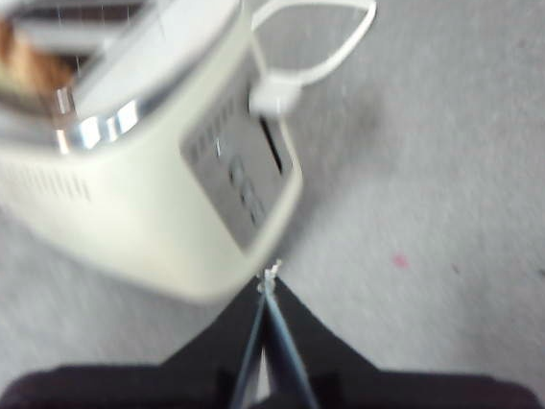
> Guess how far the button near column 271, row 97 is from the lens.
Approximately 25.4 cm.
> What's the distance from my viewpoint to the surface at column 308, row 373?
Approximately 7.8 cm.
> What's the distance between the button near column 271, row 97 and the surface at column 241, row 51?
Approximately 3.1 cm.
> Please identify which of the surface at column 444, row 141 and the surface at column 29, row 208 is nearest the camera.
The surface at column 29, row 208.
> Is it more than 44 cm from the camera to the surface at column 241, row 51? True or false?
False.
